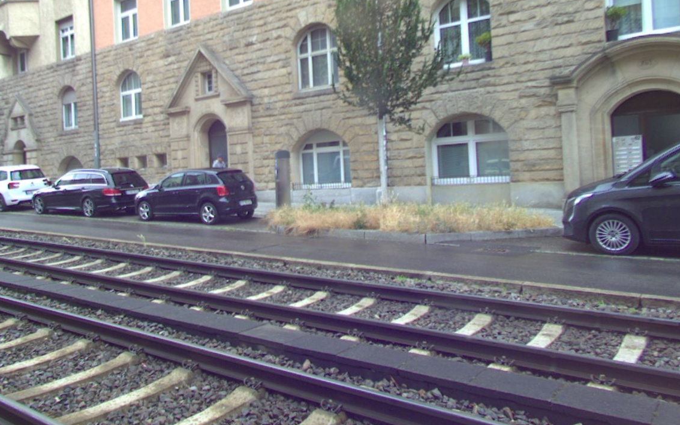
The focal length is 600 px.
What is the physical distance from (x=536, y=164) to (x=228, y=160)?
10.2 meters

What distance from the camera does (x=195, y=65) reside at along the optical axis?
20.9 m

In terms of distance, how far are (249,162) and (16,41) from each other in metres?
15.7

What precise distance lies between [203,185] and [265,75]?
570cm

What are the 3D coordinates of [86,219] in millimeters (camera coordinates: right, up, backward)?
(-8018, -237, -18030)

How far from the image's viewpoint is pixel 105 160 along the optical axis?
24544 mm

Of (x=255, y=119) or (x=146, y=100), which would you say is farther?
(x=146, y=100)

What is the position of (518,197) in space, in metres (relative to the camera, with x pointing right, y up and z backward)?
(4.32, 0.39, -15.63)

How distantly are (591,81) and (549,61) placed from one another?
1.05m

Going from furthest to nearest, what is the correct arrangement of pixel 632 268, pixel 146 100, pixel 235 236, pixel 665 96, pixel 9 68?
pixel 9 68
pixel 146 100
pixel 665 96
pixel 235 236
pixel 632 268

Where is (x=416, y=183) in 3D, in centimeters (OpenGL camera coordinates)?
(206, 80, -1707)

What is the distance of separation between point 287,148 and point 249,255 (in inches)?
409

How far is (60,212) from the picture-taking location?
1879 cm

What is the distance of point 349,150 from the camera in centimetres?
1872

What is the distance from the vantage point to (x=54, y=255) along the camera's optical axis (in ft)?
35.2

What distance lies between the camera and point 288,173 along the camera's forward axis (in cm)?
1665

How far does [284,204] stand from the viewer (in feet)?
54.5

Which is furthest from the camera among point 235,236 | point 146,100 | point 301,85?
point 146,100

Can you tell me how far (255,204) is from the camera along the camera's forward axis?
53.5 feet

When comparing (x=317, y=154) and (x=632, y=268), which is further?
(x=317, y=154)

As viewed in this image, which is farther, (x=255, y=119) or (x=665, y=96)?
(x=255, y=119)

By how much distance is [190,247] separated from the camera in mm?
11266

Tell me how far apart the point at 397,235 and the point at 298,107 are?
319 inches
